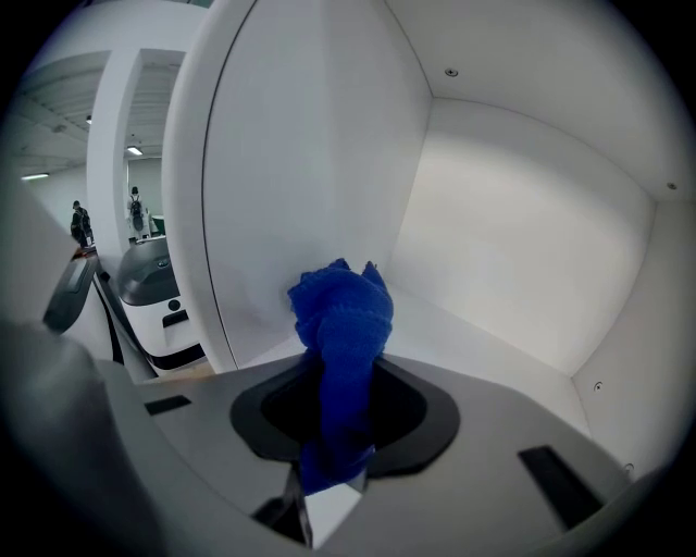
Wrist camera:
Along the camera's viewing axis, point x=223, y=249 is 2.6 inches out.
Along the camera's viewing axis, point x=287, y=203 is 3.3 inches out.
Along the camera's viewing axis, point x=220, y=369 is 4.1 inches out.
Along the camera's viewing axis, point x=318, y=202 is 3.9 inches out.
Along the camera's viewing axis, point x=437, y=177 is 7.4 inches out.
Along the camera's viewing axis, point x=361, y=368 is 3.2 inches out.
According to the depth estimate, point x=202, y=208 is 2.0 inches from the camera.
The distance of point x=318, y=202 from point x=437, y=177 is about 7.3 inches.
